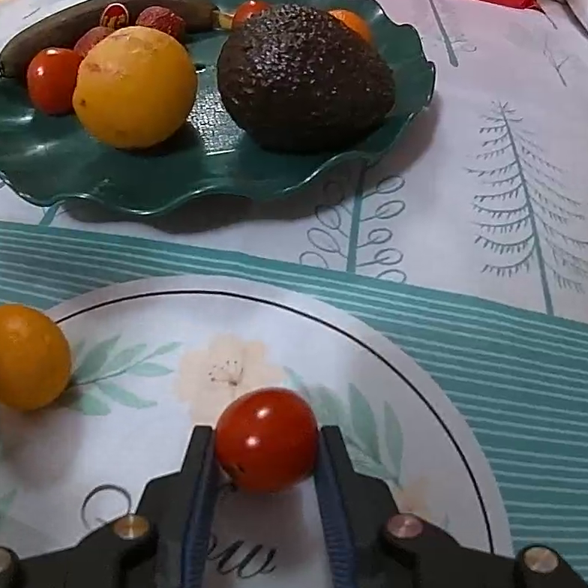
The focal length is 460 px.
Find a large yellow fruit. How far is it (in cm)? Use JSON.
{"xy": [136, 82], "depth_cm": 15.3}
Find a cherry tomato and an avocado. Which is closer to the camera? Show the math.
Cherry tomato: at (265, 438), depth ≈ 10.5 cm
Avocado: at (302, 82), depth ≈ 15.0 cm
Compare the depths: 10.5 < 15.0
Closer to the camera: cherry tomato
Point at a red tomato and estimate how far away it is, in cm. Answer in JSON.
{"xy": [52, 69], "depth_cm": 19.1}
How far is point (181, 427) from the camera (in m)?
0.134
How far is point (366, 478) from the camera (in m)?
0.096
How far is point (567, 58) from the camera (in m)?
0.268
